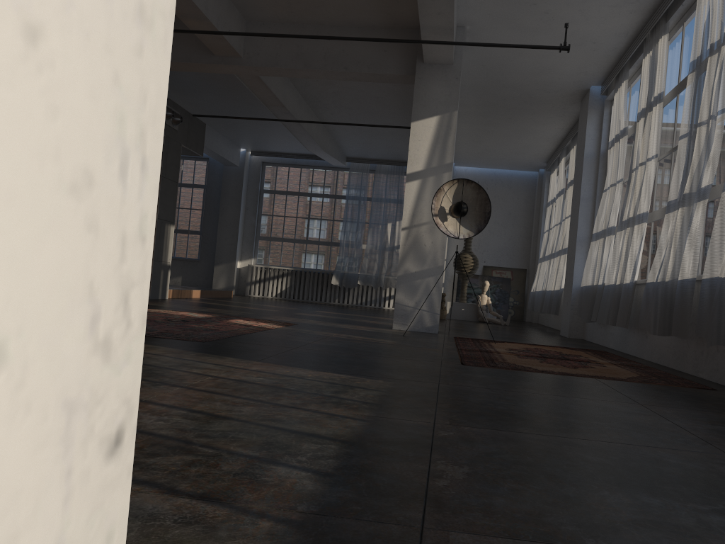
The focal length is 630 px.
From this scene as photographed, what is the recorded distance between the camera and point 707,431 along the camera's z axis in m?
2.80

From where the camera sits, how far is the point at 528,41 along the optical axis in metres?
8.36

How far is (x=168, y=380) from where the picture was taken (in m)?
2.87

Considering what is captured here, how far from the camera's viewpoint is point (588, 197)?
32.6ft

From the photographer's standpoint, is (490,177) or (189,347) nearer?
(189,347)

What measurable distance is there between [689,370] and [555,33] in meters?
4.74

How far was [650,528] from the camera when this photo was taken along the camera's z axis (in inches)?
57.7

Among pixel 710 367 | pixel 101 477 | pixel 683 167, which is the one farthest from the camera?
pixel 683 167

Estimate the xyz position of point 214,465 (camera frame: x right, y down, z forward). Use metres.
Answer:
(-0.46, 0.47, 1.65)

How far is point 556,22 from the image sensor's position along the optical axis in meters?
7.72

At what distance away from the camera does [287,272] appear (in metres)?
17.0

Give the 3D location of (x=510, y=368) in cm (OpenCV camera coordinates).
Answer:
(89, 61, 462)

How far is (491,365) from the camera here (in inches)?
184

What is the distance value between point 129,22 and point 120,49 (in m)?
0.02

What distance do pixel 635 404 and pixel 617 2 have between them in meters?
5.46

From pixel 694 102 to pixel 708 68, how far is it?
12.9 inches

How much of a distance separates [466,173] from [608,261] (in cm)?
873

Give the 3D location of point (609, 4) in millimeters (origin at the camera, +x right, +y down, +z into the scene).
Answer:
(2509, -3207, 7157)

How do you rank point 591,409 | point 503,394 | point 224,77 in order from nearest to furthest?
point 591,409 < point 503,394 < point 224,77

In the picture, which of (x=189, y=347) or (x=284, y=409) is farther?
(x=189, y=347)

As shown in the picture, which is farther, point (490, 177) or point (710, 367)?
point (490, 177)

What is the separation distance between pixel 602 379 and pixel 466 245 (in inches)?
371

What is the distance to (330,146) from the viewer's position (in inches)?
582
